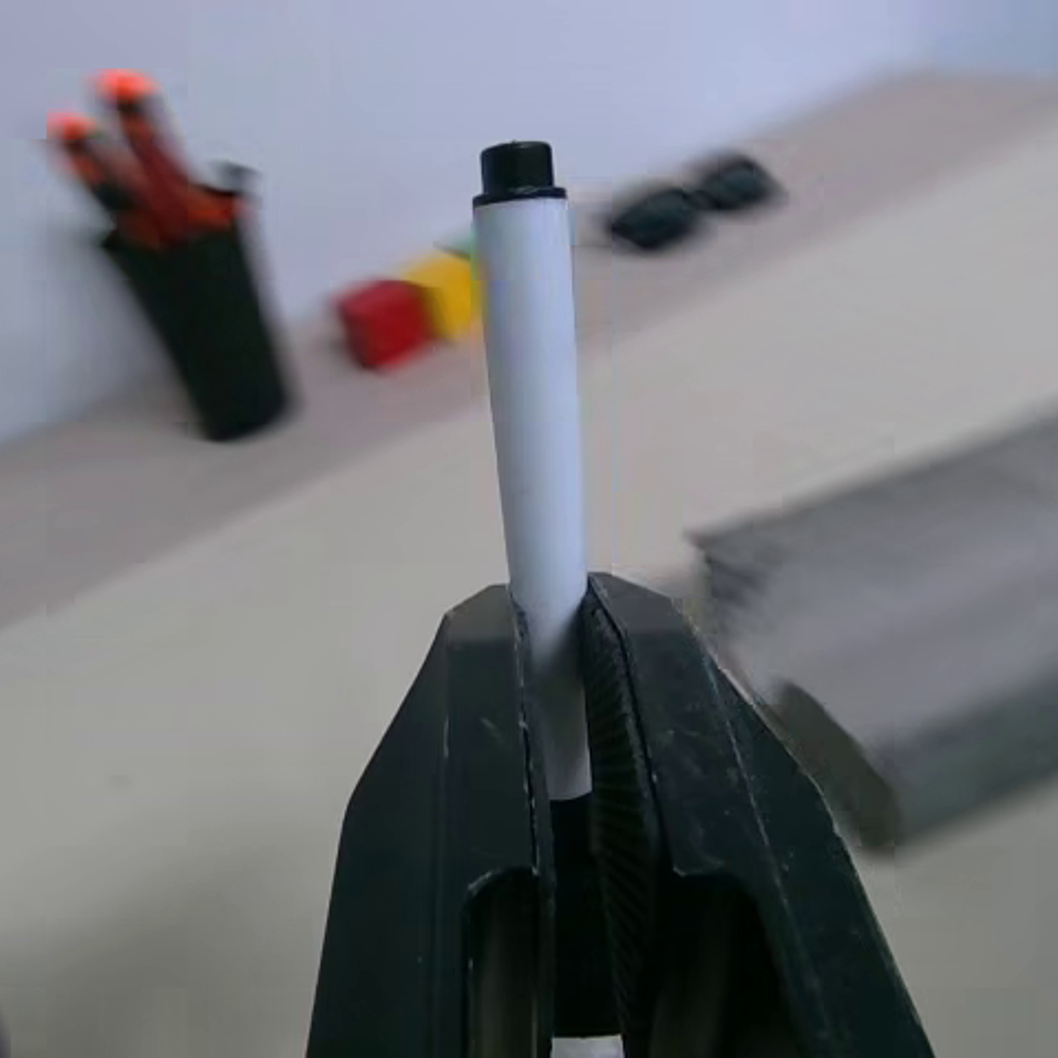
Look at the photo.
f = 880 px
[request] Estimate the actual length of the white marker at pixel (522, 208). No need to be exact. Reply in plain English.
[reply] End to end, the white marker at pixel (522, 208) spans about 7 cm.
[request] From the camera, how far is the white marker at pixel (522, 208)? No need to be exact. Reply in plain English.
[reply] The picture puts the white marker at pixel (522, 208) at a depth of 8 cm.
